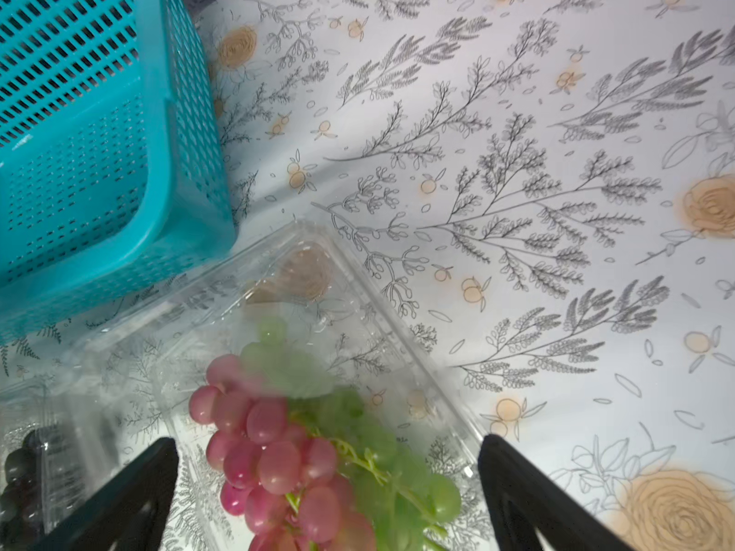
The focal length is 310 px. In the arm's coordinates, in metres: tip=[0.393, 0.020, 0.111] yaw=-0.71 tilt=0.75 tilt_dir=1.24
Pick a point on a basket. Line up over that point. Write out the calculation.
Basket: pixel (70, 143)
Where the gripper would land: (378, 404)
Error right in the picture ≈ -0.309 m
Error up in the picture ≈ 0.224 m
Picture right, in the arm's axes = (cos(yaw), sin(yaw)) = (cos(-0.71), sin(-0.71)) = (0.758, -0.652)
Picture up, in the arm's axes = (-sin(yaw), cos(yaw)) = (0.652, 0.758)
Move = error right × picture right + error up × picture up = -0.309 × (0.758, -0.652) + 0.224 × (0.652, 0.758) = (-0.088, 0.371) m
Goal = tip + move = (0.393, 0.020) + (-0.088, 0.371) = (0.305, 0.391) m
Distance to move = √((-0.088)² + 0.371²) = 0.381 m
Already lined up (within 0.02 m)? 0.381 ≥ 0.02, so no
